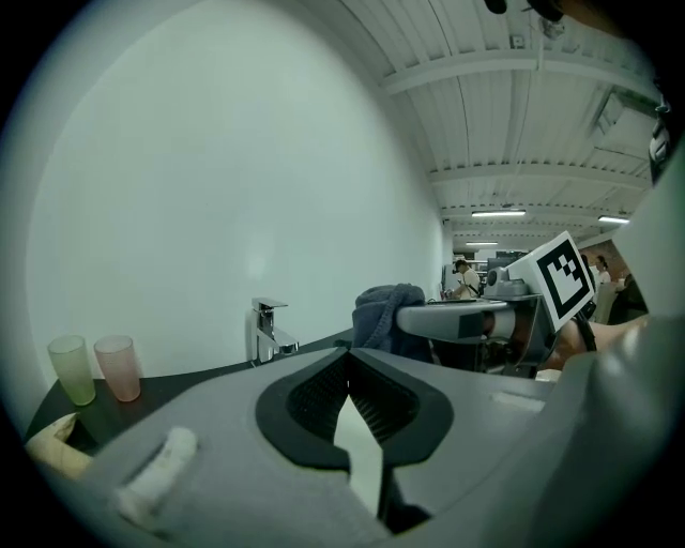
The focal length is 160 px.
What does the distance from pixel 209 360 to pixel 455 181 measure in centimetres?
342.2

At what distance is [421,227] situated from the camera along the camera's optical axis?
173.3 centimetres

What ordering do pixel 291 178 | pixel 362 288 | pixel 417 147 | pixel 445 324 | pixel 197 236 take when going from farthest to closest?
pixel 417 147
pixel 362 288
pixel 291 178
pixel 197 236
pixel 445 324

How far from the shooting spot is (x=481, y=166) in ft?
5.684

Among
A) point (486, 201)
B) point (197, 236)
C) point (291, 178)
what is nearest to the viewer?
point (197, 236)

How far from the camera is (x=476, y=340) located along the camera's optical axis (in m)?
0.107

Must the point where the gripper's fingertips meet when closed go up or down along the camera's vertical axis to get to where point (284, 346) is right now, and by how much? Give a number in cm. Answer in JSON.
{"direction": "down", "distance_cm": 8.0}

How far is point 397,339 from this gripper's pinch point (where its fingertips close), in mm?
52

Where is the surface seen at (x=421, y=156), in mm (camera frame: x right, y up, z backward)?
(1128, 1685, -1941)

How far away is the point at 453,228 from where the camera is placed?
3872 mm

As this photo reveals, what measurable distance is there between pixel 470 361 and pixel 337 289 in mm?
514

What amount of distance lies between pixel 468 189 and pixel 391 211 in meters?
2.628

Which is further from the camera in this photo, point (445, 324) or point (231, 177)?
point (231, 177)

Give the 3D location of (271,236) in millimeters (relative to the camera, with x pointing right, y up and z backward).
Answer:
(-197, 96, -409)

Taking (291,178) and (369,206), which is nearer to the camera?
(291,178)

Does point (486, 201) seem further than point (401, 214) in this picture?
Yes

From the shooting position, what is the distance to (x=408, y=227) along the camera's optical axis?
1.354 metres

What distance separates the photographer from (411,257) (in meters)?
1.416

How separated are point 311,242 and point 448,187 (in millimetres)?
3181

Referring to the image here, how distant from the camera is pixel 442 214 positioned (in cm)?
343.4

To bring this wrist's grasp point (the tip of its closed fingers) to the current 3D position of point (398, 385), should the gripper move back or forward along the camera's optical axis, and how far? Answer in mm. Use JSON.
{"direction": "back", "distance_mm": 47}

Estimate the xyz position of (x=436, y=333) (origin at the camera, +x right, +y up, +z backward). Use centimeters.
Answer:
(8.0, -5.4, -12.4)

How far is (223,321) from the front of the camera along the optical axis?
310 mm

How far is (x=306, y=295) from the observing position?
0.506 meters

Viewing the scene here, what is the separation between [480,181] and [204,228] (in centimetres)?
343.7

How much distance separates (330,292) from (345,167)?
551 mm

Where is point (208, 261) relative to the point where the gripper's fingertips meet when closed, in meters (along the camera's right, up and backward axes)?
(-0.301, 0.075, -0.178)
